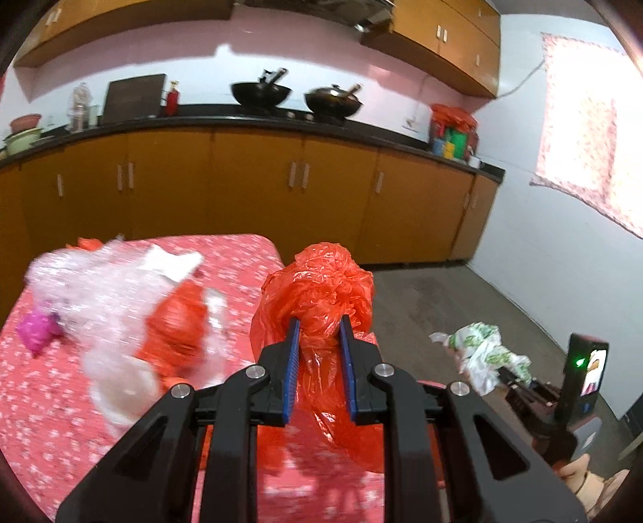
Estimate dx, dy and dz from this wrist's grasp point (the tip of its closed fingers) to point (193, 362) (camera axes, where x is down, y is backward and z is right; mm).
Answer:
(60, -67, -121)

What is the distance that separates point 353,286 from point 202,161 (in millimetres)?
955

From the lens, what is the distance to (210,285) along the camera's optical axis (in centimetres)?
34.8

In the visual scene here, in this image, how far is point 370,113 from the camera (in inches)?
58.75

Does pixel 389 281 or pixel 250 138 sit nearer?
pixel 250 138

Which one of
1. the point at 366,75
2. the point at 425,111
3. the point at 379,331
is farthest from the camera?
the point at 425,111

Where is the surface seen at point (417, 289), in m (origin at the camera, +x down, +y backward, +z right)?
(0.166, -1.403, 0.581)

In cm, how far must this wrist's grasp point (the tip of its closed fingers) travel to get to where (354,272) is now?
3.7

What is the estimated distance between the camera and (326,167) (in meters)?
1.043

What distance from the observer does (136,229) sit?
0.857m

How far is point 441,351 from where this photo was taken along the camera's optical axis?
38.22 inches

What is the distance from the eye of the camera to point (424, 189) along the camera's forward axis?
1.278 meters

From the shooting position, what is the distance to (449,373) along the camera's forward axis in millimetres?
857

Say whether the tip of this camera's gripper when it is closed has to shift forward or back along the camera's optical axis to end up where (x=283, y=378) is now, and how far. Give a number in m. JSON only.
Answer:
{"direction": "back", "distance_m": 0.053}

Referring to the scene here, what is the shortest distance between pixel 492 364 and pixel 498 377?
0.90 inches

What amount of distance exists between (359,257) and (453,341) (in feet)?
3.444

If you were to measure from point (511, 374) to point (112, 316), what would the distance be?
462 millimetres

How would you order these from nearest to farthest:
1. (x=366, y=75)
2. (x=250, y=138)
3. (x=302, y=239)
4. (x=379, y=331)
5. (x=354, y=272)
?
(x=354, y=272) < (x=250, y=138) < (x=379, y=331) < (x=302, y=239) < (x=366, y=75)

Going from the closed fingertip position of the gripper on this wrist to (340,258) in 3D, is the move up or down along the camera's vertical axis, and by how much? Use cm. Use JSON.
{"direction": "up", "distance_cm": 3.7}

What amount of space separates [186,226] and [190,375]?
2.977 ft

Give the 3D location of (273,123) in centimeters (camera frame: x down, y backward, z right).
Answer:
(-54.5, -86.0, -19.0)

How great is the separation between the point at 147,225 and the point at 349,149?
0.958m

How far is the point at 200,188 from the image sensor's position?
899 mm

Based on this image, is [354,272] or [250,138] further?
[250,138]

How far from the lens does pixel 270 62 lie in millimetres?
1119

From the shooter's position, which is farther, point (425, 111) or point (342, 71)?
point (425, 111)

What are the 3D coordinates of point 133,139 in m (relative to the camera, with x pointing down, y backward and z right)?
(-0.481, -0.678, -0.742)
